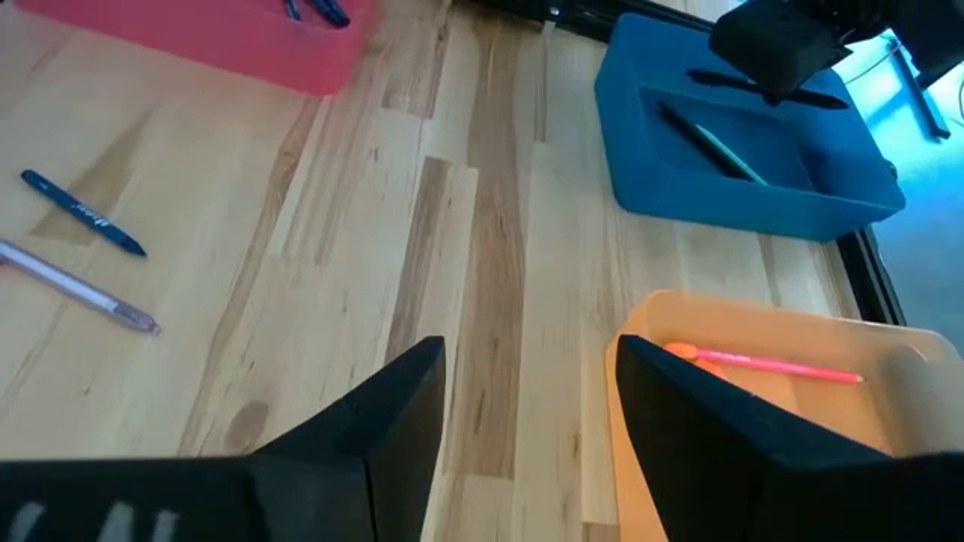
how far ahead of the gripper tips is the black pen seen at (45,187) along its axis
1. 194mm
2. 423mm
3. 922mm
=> 1
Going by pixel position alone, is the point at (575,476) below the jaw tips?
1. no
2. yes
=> 2
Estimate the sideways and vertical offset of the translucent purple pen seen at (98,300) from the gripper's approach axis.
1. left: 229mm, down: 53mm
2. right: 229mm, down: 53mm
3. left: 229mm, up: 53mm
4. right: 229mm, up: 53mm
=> 1
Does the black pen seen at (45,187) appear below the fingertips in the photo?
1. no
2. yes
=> 1
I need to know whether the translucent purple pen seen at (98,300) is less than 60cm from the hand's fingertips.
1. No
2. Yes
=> 2
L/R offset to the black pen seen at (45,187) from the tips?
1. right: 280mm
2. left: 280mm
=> 2
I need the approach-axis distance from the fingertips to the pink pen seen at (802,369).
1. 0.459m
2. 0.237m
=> 2
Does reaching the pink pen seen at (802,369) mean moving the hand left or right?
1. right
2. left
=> 1
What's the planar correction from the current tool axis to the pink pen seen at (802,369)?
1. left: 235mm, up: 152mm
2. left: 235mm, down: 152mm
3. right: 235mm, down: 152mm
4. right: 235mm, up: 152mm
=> 3
